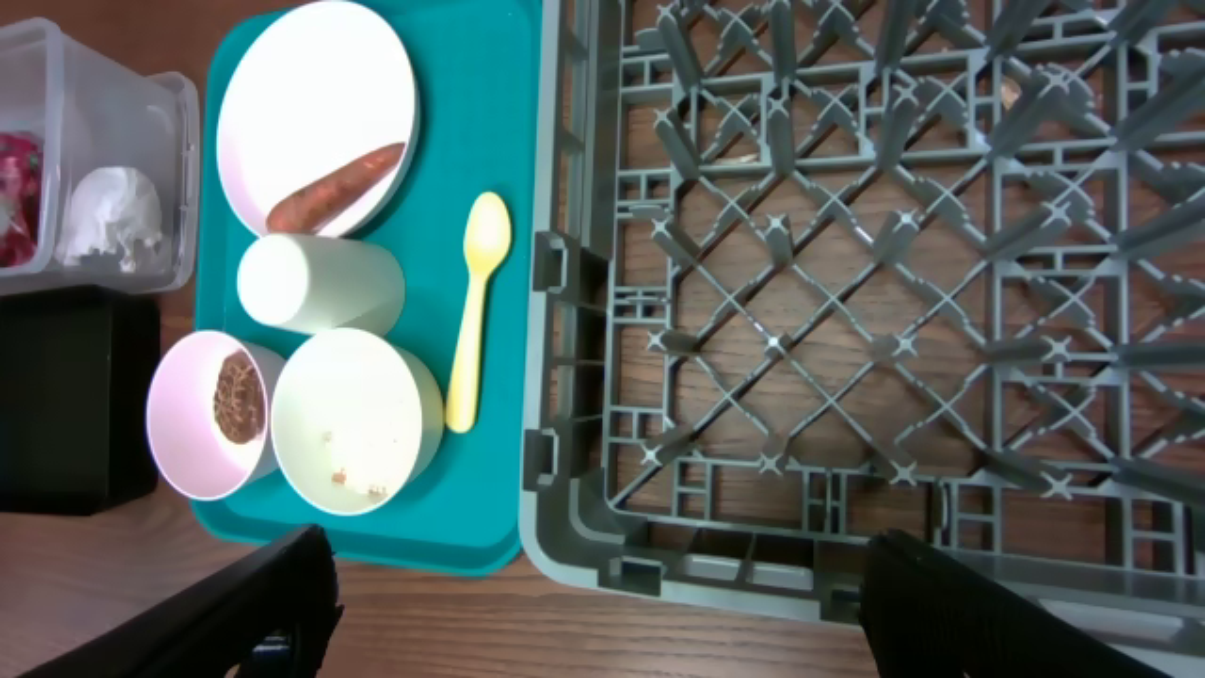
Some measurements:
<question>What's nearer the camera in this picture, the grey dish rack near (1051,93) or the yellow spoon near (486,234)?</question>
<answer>grey dish rack</answer>
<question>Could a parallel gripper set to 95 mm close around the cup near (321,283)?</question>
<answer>yes</answer>
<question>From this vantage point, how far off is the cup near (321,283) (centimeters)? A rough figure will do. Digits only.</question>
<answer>37</answer>
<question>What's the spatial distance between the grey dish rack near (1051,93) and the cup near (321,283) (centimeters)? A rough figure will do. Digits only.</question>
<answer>38</answer>
